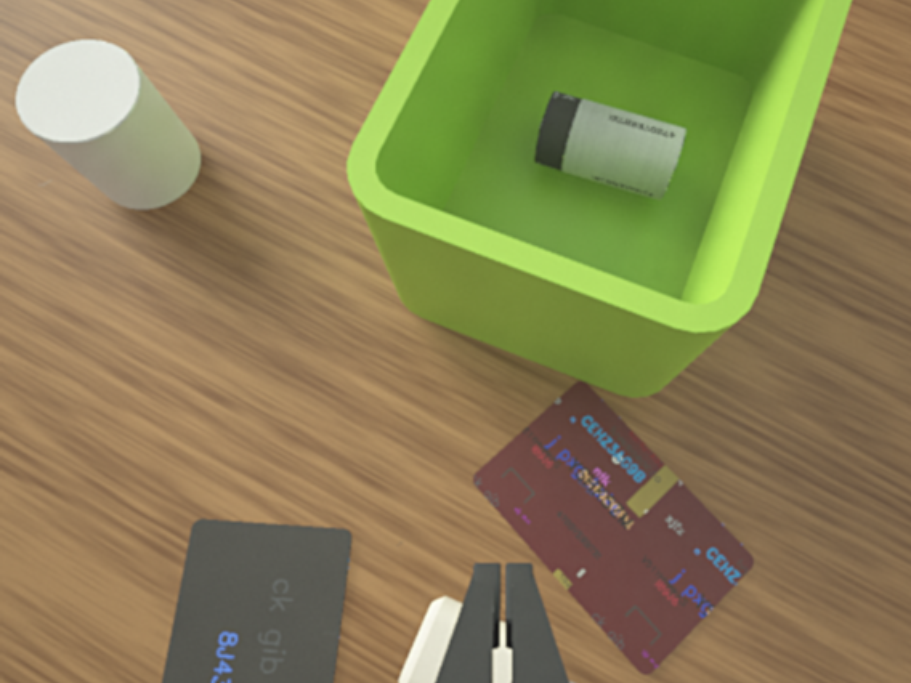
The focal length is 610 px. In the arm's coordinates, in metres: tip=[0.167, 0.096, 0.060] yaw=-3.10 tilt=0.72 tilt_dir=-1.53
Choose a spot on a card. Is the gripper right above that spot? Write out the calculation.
Card: pixel (613, 526)
Going straight down, the gripper lands at: (502, 559)
Error right in the image: about 0.036 m
Error up in the image: about 0.010 m
Image right, in the arm's axes = (cos(yaw), sin(yaw)) = (cos(-3.10), sin(-3.10)) = (-0.999, -0.042)
Image up, in the arm's axes = (-sin(yaw), cos(yaw)) = (0.042, -0.999)
Move = error right * image right + error up * image up = 0.036 * (-0.999, -0.042) + 0.010 * (0.042, -0.999) = (-0.036, -0.012) m
New position = tip + move = (0.167, 0.096) + (-0.036, -0.012) = (0.131, 0.084) m
Length of the move = sqrt((-0.036)^2 + (-0.012)^2) = 0.038 m
Lined up (within 0.02 m)? 0.038 >= 0.02, so no
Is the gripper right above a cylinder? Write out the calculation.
Cylinder: pixel (108, 124)
Going straight down, the gripper lands at: (502, 559)
Error right in the image: about -0.128 m
Error up in the image: about 0.135 m
Image right, in the arm's axes = (cos(yaw), sin(yaw)) = (cos(-3.10), sin(-3.10)) = (-0.999, -0.042)
Image up, in the arm's axes = (-sin(yaw), cos(yaw)) = (0.042, -0.999)
Move = error right * image right + error up * image up = -0.128 * (-0.999, -0.042) + 0.135 * (0.042, -0.999) = (0.134, -0.129) m
New position = tip + move = (0.167, 0.096) + (0.134, -0.129) = (0.301, -0.033) m
Length of the move = sqrt(0.134^2 + (-0.129)^2) = 0.186 m
Lined up (within 0.02 m)? 0.186 >= 0.02, so no
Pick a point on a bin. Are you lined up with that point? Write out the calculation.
Bin: pixel (489, 177)
Going straight down, the gripper lands at: (502, 559)
Error right in the image: about -0.007 m
Error up in the image: about 0.142 m
Image right, in the arm's axes = (cos(yaw), sin(yaw)) = (cos(-3.10), sin(-3.10)) = (-0.999, -0.042)
Image up, in the arm's axes = (-sin(yaw), cos(yaw)) = (0.042, -0.999)
Move = error right * image right + error up * image up = -0.007 * (-0.999, -0.042) + 0.142 * (0.042, -0.999) = (0.013, -0.142) m
New position = tip + move = (0.167, 0.096) + (0.013, -0.142) = (0.180, -0.046) m
Length of the move = sqrt(0.013^2 + (-0.142)^2) = 0.143 m
Lined up (within 0.02 m)? 0.143 >= 0.02, so no
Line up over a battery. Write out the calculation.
Battery: pixel (608, 145)
Going straight down, the gripper lands at: (502, 559)
Error right in the image: about 0.036 m
Error up in the image: about 0.141 m
Image right, in the arm's axes = (cos(yaw), sin(yaw)) = (cos(-3.10), sin(-3.10)) = (-0.999, -0.042)
Image up, in the arm's axes = (-sin(yaw), cos(yaw)) = (0.042, -0.999)
Move = error right * image right + error up * image up = 0.036 * (-0.999, -0.042) + 0.141 * (0.042, -0.999) = (-0.030, -0.142) m
New position = tip + move = (0.167, 0.096) + (-0.030, -0.142) = (0.137, -0.046) m
Length of the move = sqrt((-0.030)^2 + (-0.142)^2) = 0.145 m
Lined up to begin with (within 0.02 m)? 0.145 >= 0.02, so no
